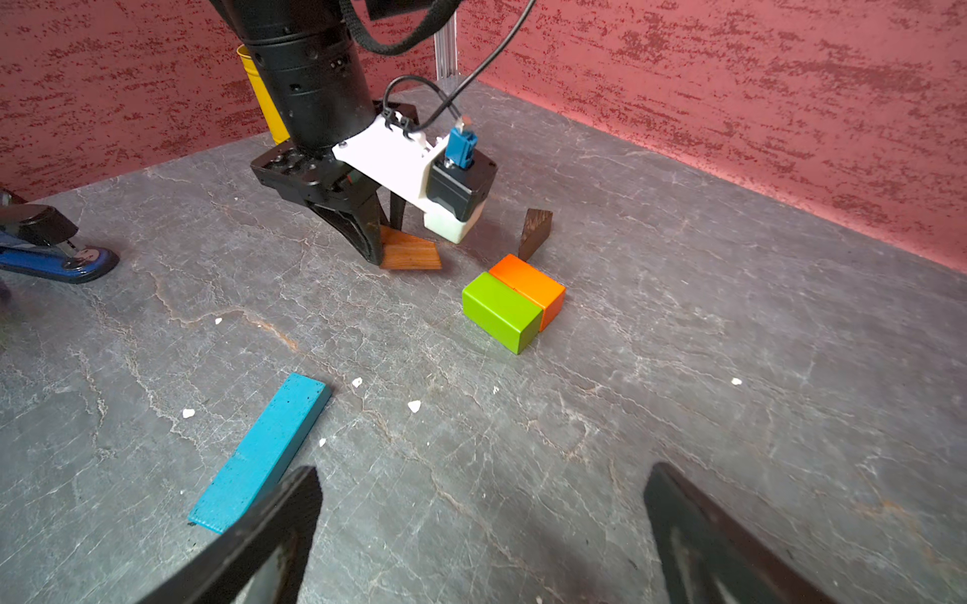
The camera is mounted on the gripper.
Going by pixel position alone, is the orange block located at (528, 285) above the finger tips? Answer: Yes
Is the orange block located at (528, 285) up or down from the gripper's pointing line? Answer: Down
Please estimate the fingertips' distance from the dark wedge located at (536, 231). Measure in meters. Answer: Roughly 0.266 m
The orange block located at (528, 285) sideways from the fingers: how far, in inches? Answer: Right: 1.5 in
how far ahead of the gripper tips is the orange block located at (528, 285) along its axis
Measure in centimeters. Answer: Roughly 19.1 cm
